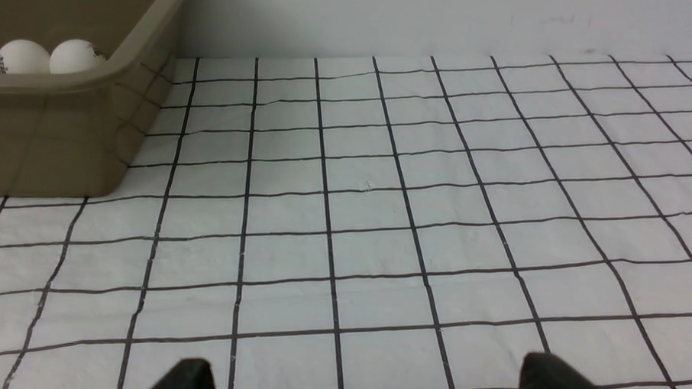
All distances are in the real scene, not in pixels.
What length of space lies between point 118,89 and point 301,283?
0.492ft

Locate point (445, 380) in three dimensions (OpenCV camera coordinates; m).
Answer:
(0.044, 0.082, 0.303)

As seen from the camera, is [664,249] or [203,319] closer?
[203,319]

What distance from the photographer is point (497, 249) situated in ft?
1.240

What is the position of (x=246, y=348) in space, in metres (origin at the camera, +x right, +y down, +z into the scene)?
(-0.046, 0.072, 0.318)

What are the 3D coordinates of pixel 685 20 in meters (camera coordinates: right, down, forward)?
(0.275, -0.141, 0.572)

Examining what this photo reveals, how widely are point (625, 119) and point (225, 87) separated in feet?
0.974

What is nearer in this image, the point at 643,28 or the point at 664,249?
the point at 664,249

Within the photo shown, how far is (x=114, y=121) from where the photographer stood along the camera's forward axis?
15.51 inches

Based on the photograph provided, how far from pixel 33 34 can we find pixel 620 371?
0.484m

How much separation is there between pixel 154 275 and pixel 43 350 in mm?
66

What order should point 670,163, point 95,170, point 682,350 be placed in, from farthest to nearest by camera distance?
1. point 670,163
2. point 95,170
3. point 682,350

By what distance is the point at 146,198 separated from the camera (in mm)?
421

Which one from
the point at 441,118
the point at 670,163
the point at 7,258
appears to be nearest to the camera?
the point at 7,258

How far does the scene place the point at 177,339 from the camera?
32.3cm

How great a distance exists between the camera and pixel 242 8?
56.9 cm

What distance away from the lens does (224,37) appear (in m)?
0.583

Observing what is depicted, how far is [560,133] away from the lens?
48.2 cm

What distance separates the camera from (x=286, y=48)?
23.14 inches

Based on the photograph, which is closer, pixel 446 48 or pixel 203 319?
pixel 203 319

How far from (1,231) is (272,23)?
10.95 inches

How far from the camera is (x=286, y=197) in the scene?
420 millimetres

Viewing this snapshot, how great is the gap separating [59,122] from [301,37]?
25.6 cm
